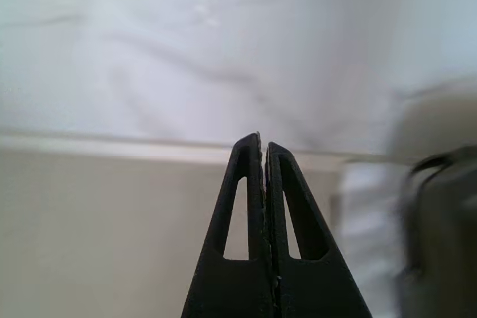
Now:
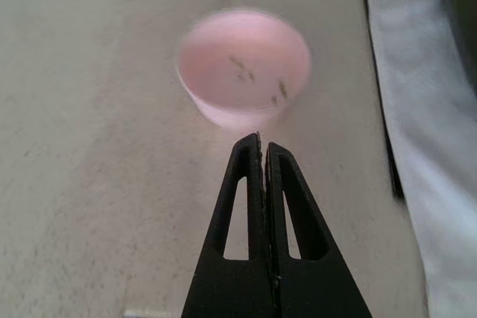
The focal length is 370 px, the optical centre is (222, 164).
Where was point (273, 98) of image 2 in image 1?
out of view
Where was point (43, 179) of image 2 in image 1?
out of view
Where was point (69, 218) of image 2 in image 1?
out of view
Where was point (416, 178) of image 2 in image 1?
out of view
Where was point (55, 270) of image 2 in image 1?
out of view
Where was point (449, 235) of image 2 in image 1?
out of view
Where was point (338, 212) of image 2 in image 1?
out of view
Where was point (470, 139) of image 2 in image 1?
out of view
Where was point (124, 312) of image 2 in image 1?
out of view
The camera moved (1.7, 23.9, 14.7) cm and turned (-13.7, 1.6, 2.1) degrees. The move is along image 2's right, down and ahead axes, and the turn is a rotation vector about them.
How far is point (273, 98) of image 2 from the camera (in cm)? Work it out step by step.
Same point in image 1: out of view, so can't triangulate
Estimated depth ≈ 35.6 cm
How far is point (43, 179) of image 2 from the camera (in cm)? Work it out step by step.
Same point in image 1: out of view, so can't triangulate
Estimated depth ≈ 32.0 cm
